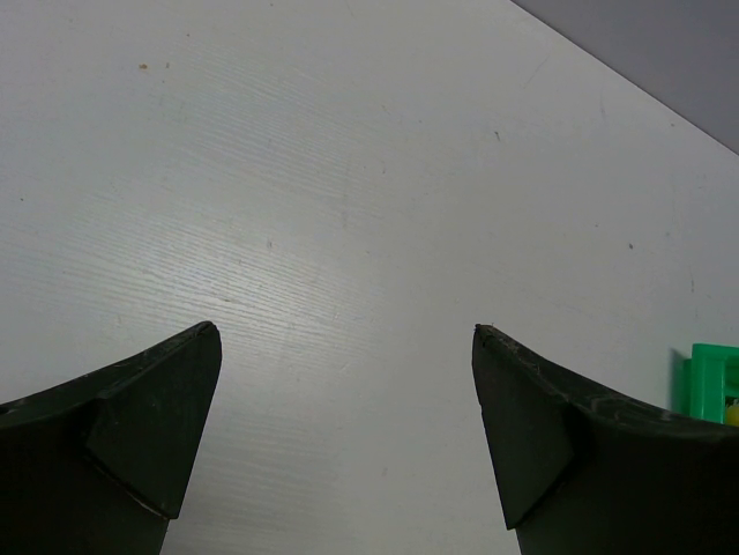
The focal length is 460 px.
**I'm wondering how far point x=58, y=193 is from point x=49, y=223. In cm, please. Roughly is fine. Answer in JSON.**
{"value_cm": 2}

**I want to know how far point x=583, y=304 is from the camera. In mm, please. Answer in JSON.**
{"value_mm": 457}

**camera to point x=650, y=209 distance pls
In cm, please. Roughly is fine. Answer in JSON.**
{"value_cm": 53}

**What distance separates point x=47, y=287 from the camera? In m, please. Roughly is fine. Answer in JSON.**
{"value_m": 0.27}

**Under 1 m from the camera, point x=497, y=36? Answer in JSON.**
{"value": true}

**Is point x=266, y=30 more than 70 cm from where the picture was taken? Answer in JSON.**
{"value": false}

